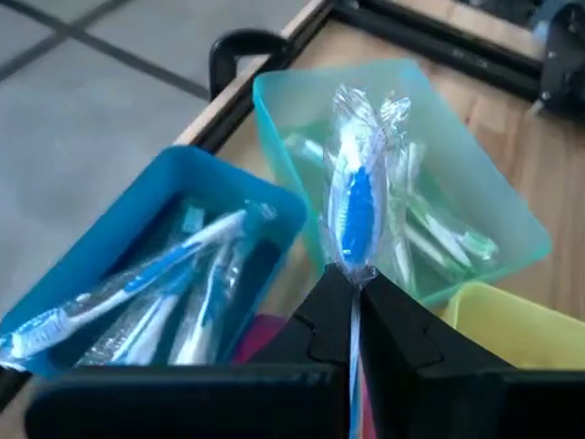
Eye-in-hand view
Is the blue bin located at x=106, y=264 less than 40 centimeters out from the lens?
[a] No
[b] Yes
b
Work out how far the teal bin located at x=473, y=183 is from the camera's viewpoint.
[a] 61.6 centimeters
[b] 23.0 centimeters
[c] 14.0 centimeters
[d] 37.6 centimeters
d
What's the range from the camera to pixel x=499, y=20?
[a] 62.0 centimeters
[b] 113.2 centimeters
a
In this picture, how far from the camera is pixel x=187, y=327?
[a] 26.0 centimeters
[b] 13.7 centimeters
a
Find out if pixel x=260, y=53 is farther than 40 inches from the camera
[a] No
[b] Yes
a
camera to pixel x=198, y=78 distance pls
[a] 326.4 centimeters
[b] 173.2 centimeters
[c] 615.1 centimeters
b
